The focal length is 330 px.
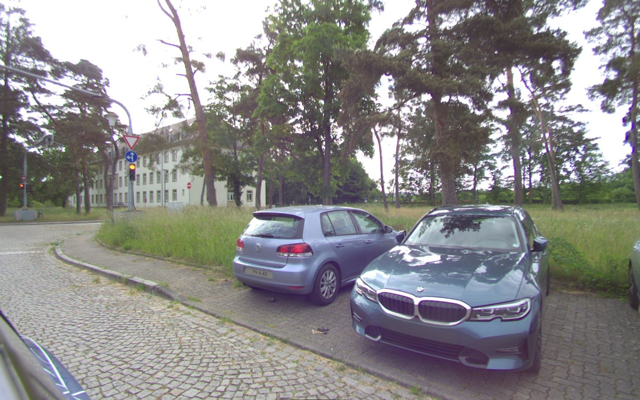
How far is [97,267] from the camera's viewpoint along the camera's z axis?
26.0 ft

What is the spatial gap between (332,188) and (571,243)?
21128mm

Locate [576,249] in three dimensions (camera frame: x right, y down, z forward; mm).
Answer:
(4585, 867, 5829)

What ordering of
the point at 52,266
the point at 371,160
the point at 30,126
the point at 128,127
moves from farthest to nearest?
1. the point at 128,127
2. the point at 30,126
3. the point at 371,160
4. the point at 52,266

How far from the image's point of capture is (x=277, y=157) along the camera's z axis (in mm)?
57301

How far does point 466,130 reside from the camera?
8.75 m

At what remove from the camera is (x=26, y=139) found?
31584 mm

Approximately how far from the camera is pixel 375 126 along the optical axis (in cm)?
831

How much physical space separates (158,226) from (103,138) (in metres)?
28.0

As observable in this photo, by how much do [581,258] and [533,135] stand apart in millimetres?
48725

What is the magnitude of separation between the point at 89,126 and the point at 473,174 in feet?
112

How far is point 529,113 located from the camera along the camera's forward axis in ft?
34.4

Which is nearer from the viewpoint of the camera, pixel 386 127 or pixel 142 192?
pixel 386 127

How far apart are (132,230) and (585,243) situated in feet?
41.7

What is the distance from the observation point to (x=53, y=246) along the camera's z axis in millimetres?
12608

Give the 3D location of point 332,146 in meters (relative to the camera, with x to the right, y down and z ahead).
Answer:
(1.39, -4.04, 26.44)

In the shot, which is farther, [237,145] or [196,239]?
[237,145]

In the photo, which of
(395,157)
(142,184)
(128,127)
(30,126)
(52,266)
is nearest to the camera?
(52,266)

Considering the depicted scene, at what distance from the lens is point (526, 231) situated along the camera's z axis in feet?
14.7

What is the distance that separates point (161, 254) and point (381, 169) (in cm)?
3259

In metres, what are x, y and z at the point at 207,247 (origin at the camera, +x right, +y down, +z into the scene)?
(-2.69, 1.18, 8.33)

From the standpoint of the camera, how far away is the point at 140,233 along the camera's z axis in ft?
35.4

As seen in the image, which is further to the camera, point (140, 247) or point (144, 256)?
point (140, 247)
